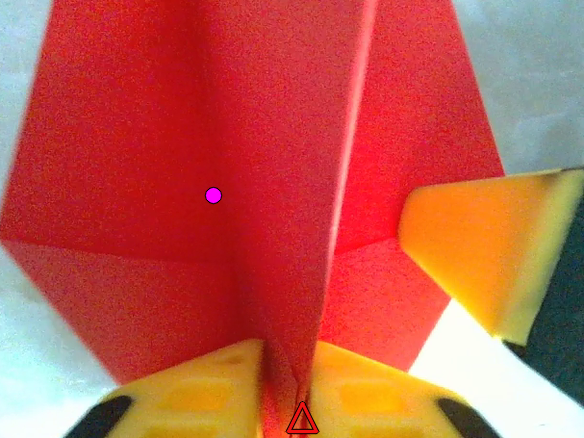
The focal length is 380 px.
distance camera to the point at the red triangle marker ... 7.4 cm
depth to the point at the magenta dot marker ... 9.6 cm
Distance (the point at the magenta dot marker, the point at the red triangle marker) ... 5.5 cm
